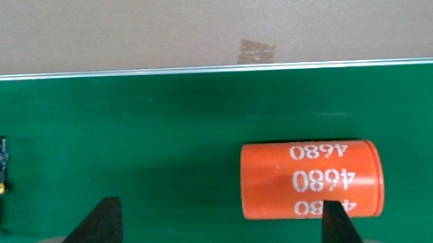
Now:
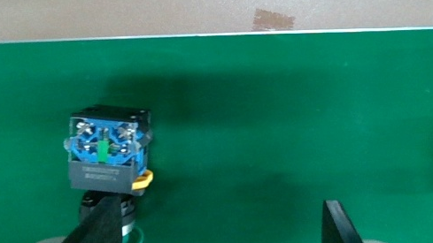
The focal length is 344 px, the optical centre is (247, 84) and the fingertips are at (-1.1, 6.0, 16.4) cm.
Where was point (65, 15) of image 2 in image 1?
[80, 47]
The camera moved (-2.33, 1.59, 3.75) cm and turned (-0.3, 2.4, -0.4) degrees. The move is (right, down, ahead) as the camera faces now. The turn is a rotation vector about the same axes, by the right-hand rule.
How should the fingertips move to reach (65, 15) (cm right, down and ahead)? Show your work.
Match in image 1: (80, 47)
Lens distortion: small
With the camera's turn undone = (80, 47) rotated by (0.3, -2.4, 0.4) degrees = (62, 43)
Shift in y = 43 − 15 = 28 px
Pixels from centre = 43 − 84 = -41 px
Depth = (focal length × move down − pixels from centre × move ahead) ÷ shift = (344 × 1.59 − (-41) × 3.75) ÷ 28 = (546.96 − (-153.75)) ÷ 28 = 700.71 ÷ 28 = 25.0 cm
Right of the camera = (x − centre x) × depth ÷ focal length = (65 − 247) × 25.0 ÷ 344 = -13.2 cm
Down from the camera = (y − centre y) × depth ÷ focal length = (15 − 84) × 25.0 ÷ 344 = -5.0 cm
Offset = (right, down, depth) − fingertips = (-13.2, -5.0, 25.0) − (-1.1, 6.0, 16.4) = (-12.1, -11.0, 8.6) cm
Would the fingertips close on that exact spot? no
